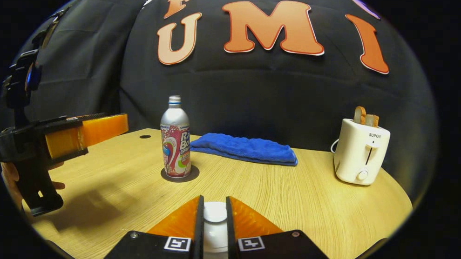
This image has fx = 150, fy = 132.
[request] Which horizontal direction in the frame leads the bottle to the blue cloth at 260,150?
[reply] right
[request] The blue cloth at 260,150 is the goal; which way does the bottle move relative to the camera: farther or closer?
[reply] farther
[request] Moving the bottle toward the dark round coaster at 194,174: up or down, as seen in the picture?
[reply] down
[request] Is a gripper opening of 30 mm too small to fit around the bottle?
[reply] Yep.
